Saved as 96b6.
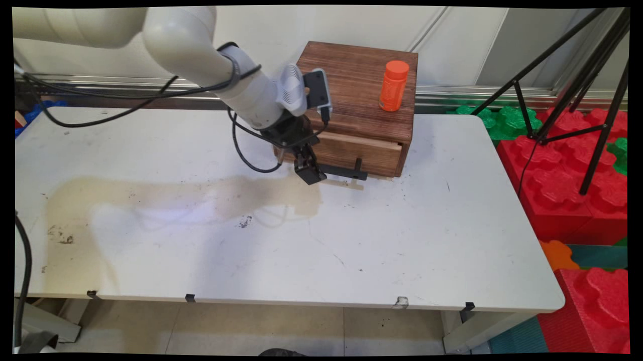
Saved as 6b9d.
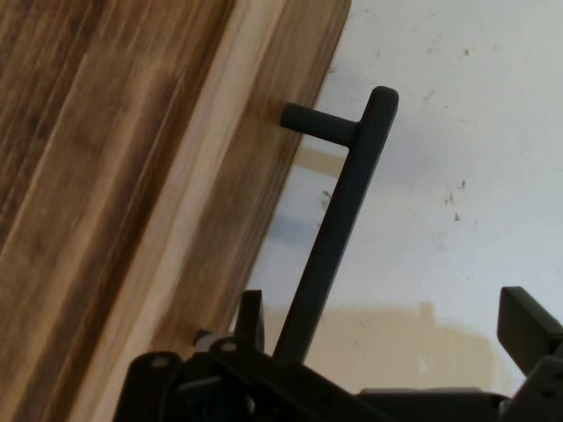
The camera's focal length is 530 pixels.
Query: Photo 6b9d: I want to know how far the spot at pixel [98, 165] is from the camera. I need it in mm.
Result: 224 mm from the camera.
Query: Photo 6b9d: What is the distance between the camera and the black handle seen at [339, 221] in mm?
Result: The depth is 264 mm.
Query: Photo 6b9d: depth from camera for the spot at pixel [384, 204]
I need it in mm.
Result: Its depth is about 334 mm.
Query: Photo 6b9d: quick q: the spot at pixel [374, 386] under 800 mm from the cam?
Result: yes
